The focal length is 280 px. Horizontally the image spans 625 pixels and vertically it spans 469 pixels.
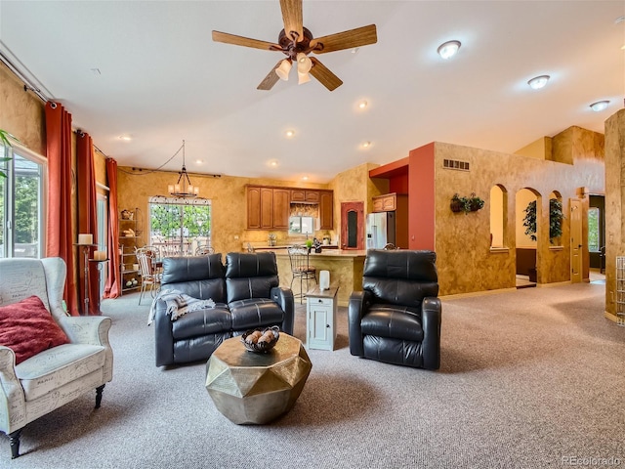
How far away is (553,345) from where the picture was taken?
3299 millimetres

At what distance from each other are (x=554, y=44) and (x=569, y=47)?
1.18ft

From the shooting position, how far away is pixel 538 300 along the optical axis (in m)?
5.47

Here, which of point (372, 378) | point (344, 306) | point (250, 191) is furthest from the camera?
point (250, 191)

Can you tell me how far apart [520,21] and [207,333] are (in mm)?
5480

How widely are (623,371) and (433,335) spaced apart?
1.85 metres

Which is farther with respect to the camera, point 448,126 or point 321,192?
point 321,192

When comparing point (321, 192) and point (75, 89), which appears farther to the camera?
point (321, 192)

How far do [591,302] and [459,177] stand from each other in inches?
130

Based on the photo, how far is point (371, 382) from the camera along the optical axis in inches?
98.1

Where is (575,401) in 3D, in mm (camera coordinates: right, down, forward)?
(2060, 1303, 2209)

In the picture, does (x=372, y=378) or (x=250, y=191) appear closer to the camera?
(x=372, y=378)

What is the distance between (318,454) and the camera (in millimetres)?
1668

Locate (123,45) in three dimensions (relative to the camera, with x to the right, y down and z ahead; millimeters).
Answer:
(-1847, -1847, 2758)

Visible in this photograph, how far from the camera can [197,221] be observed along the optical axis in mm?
7559

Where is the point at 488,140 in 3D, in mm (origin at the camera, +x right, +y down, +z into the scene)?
(4529, -2421, 7250)

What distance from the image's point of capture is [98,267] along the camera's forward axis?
4.50 m

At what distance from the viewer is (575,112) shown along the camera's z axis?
6562mm

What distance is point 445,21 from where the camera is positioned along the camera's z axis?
3572 millimetres

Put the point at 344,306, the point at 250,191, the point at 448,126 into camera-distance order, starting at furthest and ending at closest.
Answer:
the point at 250,191 > the point at 448,126 > the point at 344,306

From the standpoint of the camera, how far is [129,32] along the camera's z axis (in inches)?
104

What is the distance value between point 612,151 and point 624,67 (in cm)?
212

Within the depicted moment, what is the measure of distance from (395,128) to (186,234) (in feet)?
18.9
